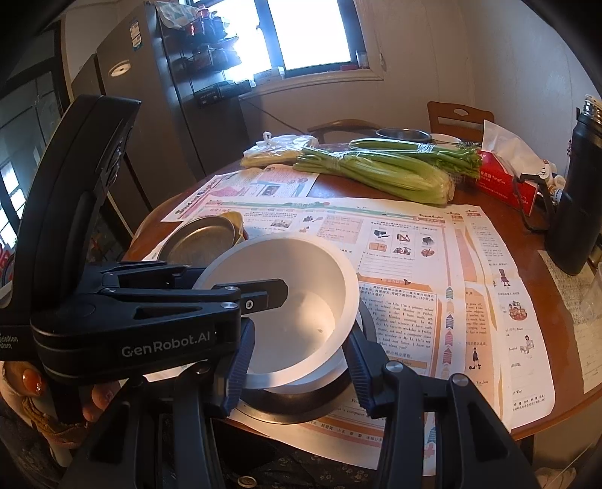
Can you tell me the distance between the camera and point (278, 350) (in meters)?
0.153

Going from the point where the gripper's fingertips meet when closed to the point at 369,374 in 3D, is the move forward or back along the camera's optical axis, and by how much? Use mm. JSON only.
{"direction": "back", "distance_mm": 54}

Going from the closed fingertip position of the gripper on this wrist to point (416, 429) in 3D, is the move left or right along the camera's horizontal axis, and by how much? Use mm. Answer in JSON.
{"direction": "right", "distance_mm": 32}

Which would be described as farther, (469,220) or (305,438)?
(469,220)

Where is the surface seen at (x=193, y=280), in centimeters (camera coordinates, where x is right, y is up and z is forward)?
(-7.5, -1.2, 15.3)

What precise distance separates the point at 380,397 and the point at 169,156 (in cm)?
121.0

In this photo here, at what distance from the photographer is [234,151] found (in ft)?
4.122

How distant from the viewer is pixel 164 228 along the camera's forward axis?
1.629ft

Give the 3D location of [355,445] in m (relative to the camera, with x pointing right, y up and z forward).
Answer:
(0.047, -0.151, 0.143)

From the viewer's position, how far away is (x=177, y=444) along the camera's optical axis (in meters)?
0.041

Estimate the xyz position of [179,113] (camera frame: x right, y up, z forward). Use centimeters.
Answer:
(-54.6, 68.6, 79.1)

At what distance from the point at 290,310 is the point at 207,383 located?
0.102m

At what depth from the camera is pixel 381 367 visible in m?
0.078

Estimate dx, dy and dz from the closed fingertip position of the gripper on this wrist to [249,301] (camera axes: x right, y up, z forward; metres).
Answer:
(-0.028, 0.016, -0.007)

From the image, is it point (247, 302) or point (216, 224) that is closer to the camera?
point (247, 302)

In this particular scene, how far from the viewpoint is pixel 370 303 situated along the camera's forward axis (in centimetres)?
24.4

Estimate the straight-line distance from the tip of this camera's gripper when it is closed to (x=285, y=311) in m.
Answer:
0.042

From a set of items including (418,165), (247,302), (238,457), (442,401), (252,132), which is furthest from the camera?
(252,132)

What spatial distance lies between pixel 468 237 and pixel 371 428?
0.991 feet

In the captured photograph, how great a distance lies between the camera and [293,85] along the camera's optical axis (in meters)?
1.120

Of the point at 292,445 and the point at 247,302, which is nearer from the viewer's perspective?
the point at 247,302

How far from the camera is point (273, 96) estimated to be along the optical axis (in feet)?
3.913

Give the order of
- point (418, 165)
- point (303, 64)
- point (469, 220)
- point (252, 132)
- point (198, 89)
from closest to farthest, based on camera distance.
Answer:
1. point (469, 220)
2. point (418, 165)
3. point (198, 89)
4. point (303, 64)
5. point (252, 132)

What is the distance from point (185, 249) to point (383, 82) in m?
1.400

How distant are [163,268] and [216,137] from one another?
122.3cm

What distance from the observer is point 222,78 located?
0.999m

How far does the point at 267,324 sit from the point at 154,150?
3.906 feet
